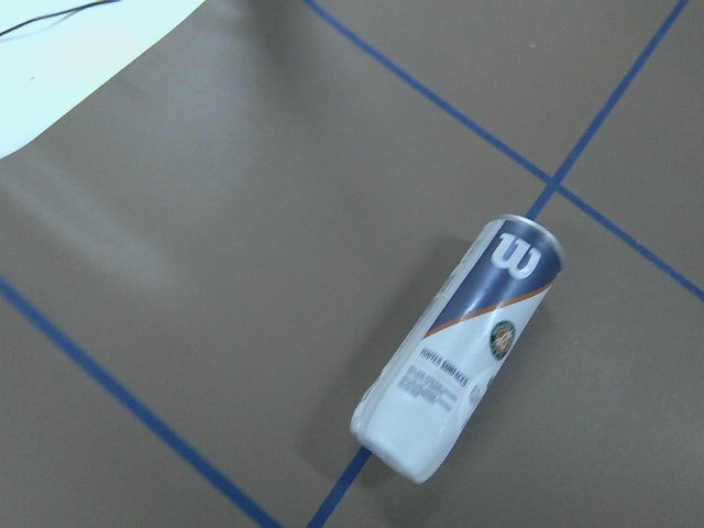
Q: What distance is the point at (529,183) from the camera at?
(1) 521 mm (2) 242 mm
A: (1)
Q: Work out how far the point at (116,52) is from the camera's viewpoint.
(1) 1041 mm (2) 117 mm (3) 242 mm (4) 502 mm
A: (4)
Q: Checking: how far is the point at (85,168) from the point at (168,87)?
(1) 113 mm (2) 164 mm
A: (1)
